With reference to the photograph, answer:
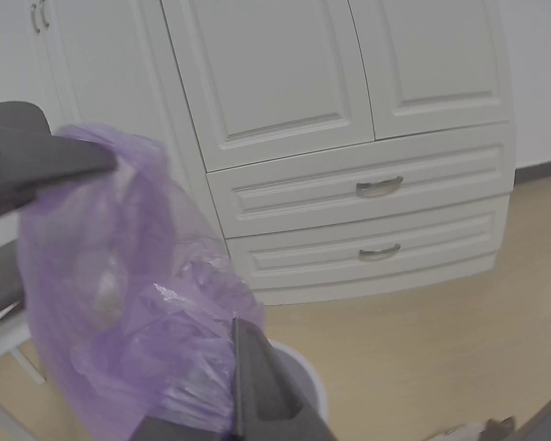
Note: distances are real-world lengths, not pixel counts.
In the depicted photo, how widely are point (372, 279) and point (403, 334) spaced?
0.566 ft

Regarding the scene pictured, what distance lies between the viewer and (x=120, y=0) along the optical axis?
382 mm

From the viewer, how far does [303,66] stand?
1.527 ft

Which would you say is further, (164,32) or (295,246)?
(295,246)

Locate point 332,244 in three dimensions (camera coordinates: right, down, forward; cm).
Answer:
(14.8, 6.3, 64.8)

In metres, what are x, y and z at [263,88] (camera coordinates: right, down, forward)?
(-0.019, -0.281, 0.488)

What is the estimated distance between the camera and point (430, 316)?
1.983ft

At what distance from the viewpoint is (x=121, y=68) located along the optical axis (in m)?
0.46

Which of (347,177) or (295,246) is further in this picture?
(295,246)

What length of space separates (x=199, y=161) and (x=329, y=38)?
1.322 feet

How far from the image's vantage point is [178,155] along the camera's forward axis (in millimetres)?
559

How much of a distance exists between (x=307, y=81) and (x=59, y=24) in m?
0.71

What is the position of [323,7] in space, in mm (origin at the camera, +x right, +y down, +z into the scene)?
(119, -429, 408)

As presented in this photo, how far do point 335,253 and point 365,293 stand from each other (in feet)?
0.60

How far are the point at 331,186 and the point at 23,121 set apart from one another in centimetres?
81.0

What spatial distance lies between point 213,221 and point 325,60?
0.46 m

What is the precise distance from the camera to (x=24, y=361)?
43.5 cm

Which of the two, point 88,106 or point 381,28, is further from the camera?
point 88,106

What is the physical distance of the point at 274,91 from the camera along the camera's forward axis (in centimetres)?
49.0

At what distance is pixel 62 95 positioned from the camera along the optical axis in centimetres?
48.3

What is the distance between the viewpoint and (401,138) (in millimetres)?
516
